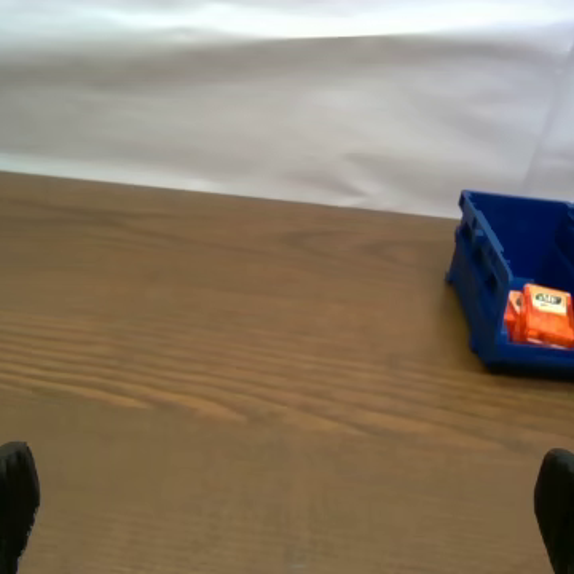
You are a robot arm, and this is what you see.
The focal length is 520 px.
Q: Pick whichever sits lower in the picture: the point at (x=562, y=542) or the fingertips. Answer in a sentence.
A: The point at (x=562, y=542) is lower in the picture.
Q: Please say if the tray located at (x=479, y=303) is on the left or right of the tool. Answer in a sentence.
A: From the hand's current position, the tray located at (x=479, y=303) is to the right.
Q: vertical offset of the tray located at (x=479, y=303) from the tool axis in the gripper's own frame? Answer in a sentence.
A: The TCP, moving up or down in the end effector's frame to center on the tray located at (x=479, y=303), needs to go 4.4 inches down.
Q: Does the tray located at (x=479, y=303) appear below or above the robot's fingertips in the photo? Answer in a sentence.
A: In the photo, the tray located at (x=479, y=303) is above the robot's fingertips.
